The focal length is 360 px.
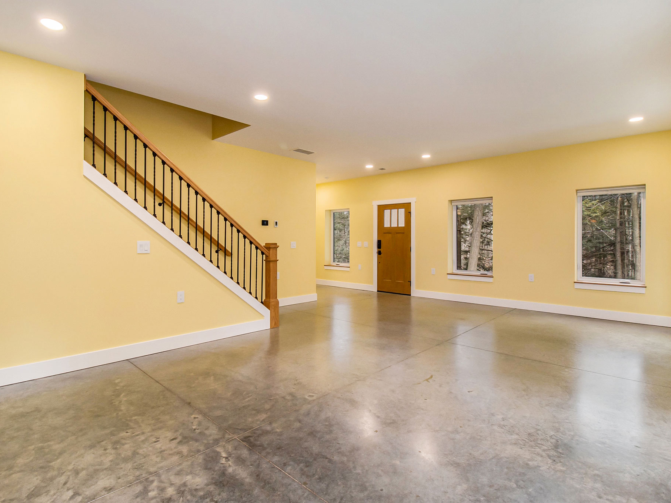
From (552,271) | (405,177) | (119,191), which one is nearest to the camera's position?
(119,191)

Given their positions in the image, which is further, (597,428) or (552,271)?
(552,271)

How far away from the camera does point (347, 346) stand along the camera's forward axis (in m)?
4.07

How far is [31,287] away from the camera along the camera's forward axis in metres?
3.01

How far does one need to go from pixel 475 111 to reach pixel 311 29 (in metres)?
2.45

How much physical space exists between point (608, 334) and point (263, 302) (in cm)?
450

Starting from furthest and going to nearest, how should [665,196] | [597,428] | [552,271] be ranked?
1. [552,271]
2. [665,196]
3. [597,428]

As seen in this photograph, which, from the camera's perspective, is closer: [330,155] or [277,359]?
[277,359]

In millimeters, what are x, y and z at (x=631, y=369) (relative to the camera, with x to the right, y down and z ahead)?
(2752, 1104, 3373)

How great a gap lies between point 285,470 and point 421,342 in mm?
2680

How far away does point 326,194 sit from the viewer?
922 centimetres

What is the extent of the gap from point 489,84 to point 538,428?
119 inches

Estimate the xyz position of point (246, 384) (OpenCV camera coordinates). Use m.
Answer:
(-0.75, 1.12, 2.97)

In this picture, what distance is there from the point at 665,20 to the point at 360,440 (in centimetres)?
352

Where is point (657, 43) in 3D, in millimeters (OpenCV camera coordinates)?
(2512, -1624, 2833)

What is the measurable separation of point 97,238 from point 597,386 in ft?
15.1

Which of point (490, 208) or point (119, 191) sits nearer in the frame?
point (119, 191)

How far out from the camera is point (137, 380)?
302 centimetres

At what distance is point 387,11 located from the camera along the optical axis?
7.93ft

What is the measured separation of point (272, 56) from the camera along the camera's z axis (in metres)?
2.98

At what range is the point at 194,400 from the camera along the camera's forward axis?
2.67 m

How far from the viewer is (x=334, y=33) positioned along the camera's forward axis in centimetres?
266

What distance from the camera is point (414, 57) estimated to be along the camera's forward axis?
301cm
